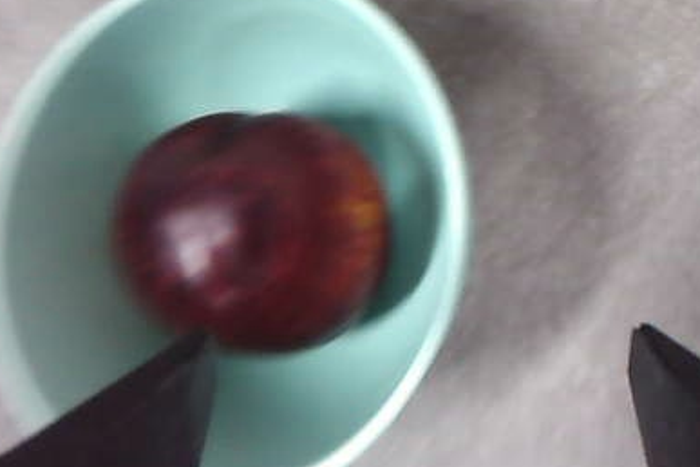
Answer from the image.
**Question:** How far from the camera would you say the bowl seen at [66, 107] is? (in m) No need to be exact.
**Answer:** 0.19 meters

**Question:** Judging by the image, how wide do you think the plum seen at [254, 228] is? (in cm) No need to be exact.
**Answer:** 7 centimeters

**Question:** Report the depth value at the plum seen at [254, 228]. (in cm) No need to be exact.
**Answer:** 17 centimeters

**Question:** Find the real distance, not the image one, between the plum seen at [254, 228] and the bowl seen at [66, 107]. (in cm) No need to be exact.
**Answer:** 6 centimeters

